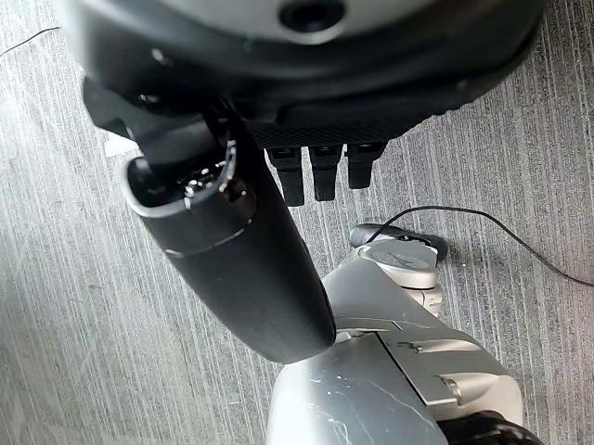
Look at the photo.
distance camera to the surface at (52,415) (centimeters) = 99.9
greater camera distance (the surface at (351,202), the surface at (38,201)) = surface at (38,201)
estimated depth of the surface at (161,390) (centimeters) = 85.3
farther target (the surface at (376,360), the surface at (135,400)) = surface at (135,400)
the surface at (315,425) depth estimate (centimeters) = 11.5
